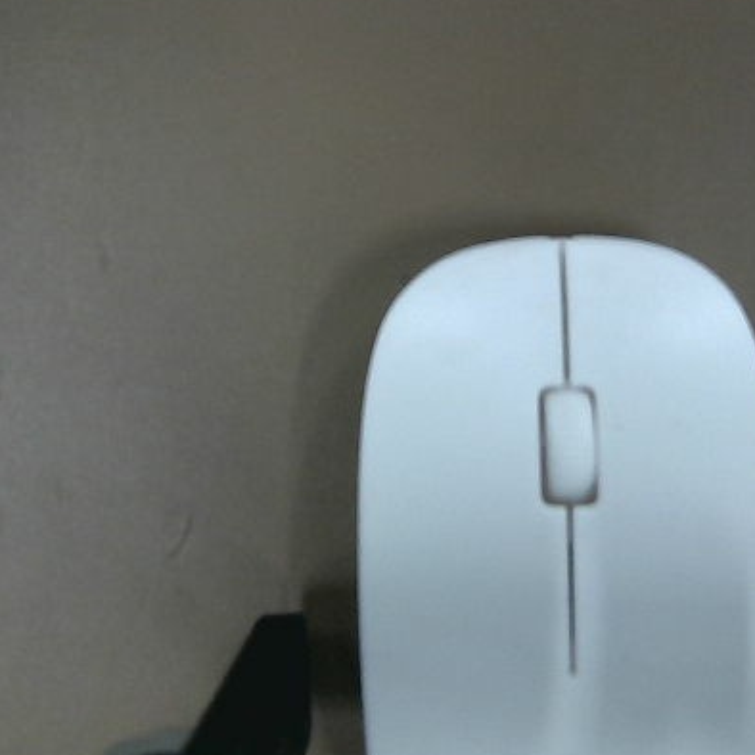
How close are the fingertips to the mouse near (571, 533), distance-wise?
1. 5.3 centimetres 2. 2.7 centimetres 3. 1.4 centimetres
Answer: 1
